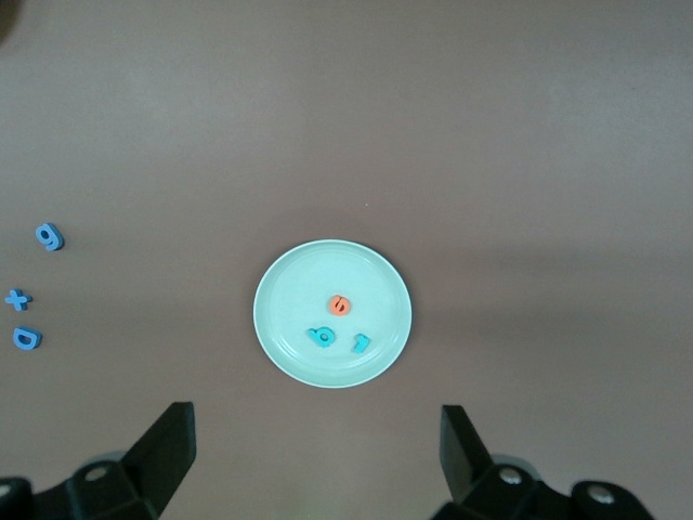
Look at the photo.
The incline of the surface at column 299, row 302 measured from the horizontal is 2°.
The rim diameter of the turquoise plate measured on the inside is 7.3 inches.
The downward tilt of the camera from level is 76°.
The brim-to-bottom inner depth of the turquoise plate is 0.8 inches.
